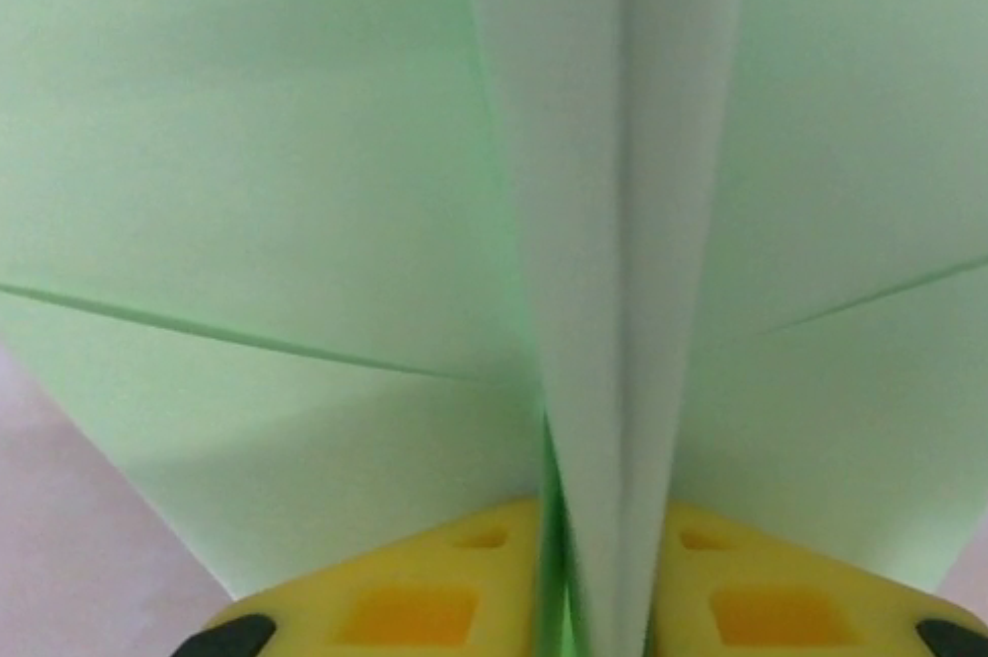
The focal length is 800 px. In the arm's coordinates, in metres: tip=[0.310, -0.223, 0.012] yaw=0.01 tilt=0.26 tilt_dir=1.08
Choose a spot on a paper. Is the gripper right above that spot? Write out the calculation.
Paper: pixel (678, 106)
Spot straight below the gripper: (594, 537)
Gap right in the image ≈ 0.007 m
Gap up in the image ≈ 0.050 m
Image right, in the arm's axes = (cos(yaw), sin(yaw)) = (cos(0.01), sin(0.01)) = (1.000, 0.010)
Image up, in the arm's axes = (-sin(yaw), cos(yaw)) = (-0.010, 1.000)
Move = gap right × image right + gap up × image up = 0.007 × (1.000, 0.010) + 0.050 × (-0.010, 1.000) = (0.007, 0.050) m
New position = tip + move = (0.310, -0.223) + (0.007, 0.050) = (0.317, -0.173) m
Length of the move = √(0.007² + 0.050²) = 0.050 m
Lined up (within 0.02 m)? 0.050 ≥ 0.02, so no
